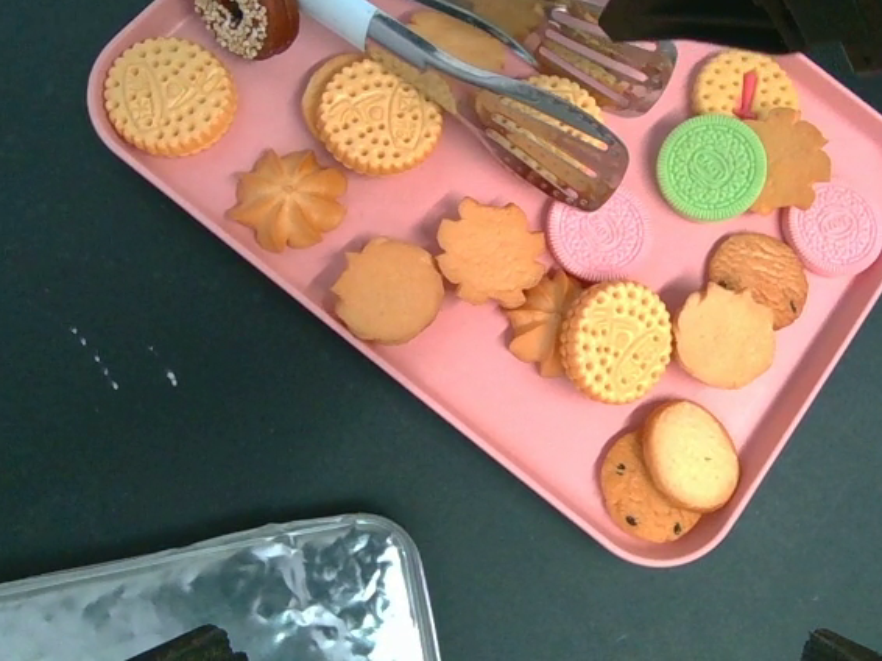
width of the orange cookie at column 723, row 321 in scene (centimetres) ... 4.0
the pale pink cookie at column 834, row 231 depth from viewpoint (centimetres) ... 28.7
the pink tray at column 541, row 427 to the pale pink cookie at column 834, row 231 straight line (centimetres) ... 15.0
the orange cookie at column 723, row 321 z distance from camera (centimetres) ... 26.3
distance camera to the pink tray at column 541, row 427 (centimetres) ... 26.4
